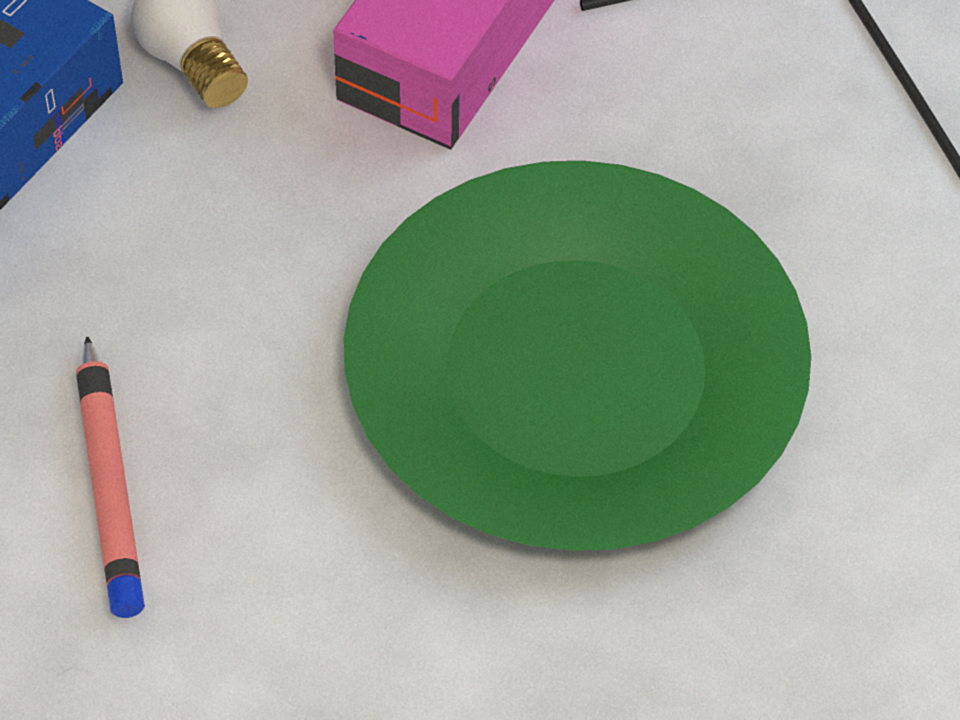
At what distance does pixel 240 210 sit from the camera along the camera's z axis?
937mm

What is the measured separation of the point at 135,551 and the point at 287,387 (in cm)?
7.6

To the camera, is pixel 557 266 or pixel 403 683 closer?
pixel 403 683

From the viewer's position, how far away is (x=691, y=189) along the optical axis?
926 mm

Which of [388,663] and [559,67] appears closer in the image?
[388,663]

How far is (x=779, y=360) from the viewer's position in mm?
892

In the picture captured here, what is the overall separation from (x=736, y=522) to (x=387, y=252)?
13.9 centimetres

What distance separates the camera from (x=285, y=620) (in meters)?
0.856

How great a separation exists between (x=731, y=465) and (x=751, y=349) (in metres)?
0.044

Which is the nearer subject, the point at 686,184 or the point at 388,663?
the point at 388,663

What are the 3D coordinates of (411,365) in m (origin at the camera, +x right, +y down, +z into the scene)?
(-0.021, 0.002, 0.893)

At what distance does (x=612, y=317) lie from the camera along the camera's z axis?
0.911 metres

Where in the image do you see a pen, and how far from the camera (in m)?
[109, 485], 0.869 m

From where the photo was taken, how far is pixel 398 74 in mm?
933

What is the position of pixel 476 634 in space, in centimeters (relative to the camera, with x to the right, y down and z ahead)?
(-0.1, 8.1, 85.4)

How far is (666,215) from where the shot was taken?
0.923 m

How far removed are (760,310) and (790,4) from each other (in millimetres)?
136

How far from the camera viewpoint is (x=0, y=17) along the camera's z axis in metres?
0.933
